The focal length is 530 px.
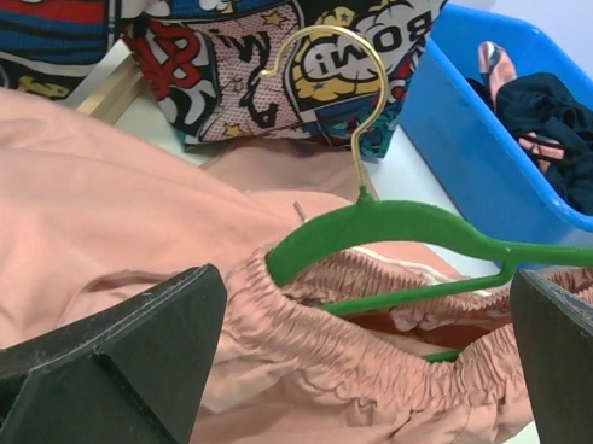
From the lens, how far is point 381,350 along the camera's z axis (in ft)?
0.910

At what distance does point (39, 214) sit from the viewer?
322 millimetres

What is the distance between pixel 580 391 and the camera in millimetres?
88

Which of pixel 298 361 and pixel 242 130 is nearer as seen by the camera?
pixel 298 361

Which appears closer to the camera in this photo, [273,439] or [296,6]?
[273,439]

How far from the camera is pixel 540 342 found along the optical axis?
11.2cm

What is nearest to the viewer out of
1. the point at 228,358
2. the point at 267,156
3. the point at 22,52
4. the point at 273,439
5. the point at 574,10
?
the point at 228,358

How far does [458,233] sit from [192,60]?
318 mm

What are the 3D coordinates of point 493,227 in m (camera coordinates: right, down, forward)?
(0.217, 0.006, 0.551)

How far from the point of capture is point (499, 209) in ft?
1.756

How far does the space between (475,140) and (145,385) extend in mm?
503

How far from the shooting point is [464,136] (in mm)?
560

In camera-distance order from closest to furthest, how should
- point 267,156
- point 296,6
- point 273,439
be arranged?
point 273,439, point 296,6, point 267,156

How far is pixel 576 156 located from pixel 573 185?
2.33 inches

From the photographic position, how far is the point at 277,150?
1.789 feet

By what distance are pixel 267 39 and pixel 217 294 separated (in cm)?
31.2

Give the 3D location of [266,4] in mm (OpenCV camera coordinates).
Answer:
(-21, -162, 395)

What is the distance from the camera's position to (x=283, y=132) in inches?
19.64

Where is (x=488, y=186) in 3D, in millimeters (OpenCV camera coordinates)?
(207, -38, 541)

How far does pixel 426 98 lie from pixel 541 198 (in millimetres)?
203

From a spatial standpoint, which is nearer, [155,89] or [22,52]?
[22,52]

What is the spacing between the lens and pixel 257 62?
43.4cm

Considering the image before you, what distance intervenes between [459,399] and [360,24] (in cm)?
27.0
